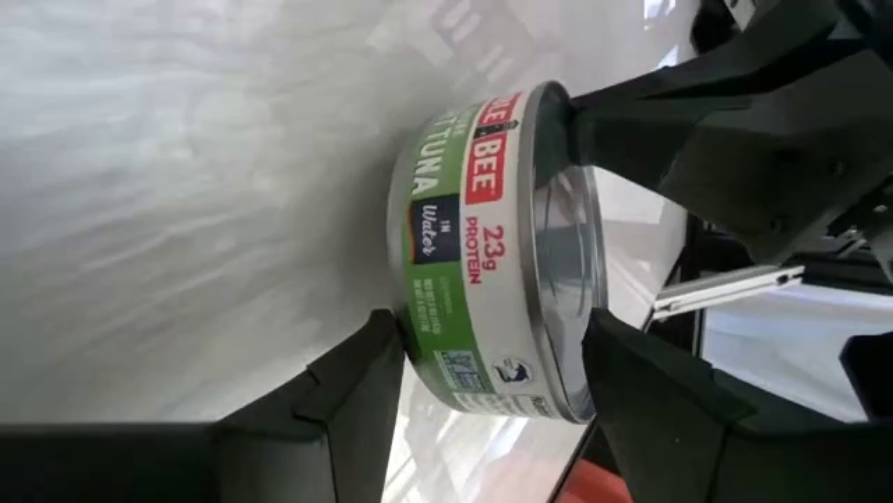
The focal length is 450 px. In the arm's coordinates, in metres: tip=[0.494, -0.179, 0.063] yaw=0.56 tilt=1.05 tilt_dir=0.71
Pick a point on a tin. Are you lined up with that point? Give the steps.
Tin: at (489, 266)
Spot straight below the gripper: (492, 334)
Gap right in the image ~ -0.014 m
Gap up in the image ~ 0.021 m
Image right, in the arm's axes = (cos(yaw), sin(yaw)) = (cos(0.56), sin(0.56)) = (0.847, 0.531)
Image up, in the arm's axes = (-sin(yaw), cos(yaw)) = (-0.531, 0.847)
Move = gap right * image right + gap up * image up = -0.014 * (0.847, 0.531) + 0.021 * (-0.531, 0.847) = (-0.023, 0.010) m
Goal = tip + move = (0.494, -0.179) + (-0.023, 0.010) = (0.471, -0.169) m
Distance to move = sqrt((-0.023)**2 + 0.010**2) = 0.025 m
Lined up (within 0.02 m)? 0.025 >= 0.02, so no
